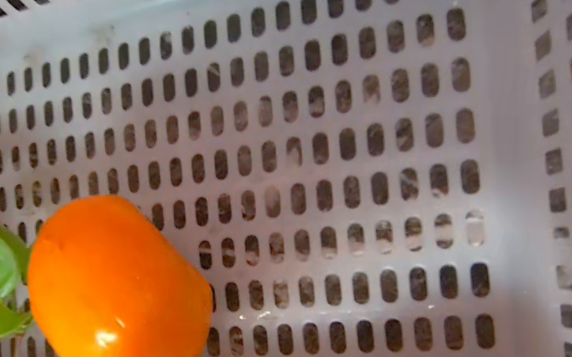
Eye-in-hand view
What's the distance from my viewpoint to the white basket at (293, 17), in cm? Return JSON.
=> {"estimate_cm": 18.6}
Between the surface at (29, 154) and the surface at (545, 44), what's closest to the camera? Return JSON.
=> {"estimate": "surface at (545, 44)"}
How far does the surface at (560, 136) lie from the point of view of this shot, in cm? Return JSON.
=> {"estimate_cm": 14.5}
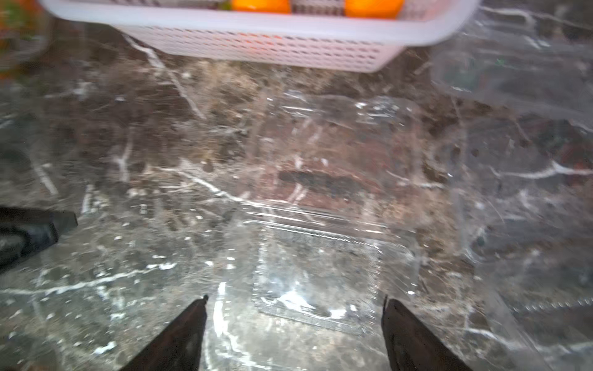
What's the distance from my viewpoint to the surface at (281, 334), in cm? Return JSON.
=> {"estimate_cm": 24.3}
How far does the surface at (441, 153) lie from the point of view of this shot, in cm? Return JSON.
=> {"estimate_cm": 22.7}
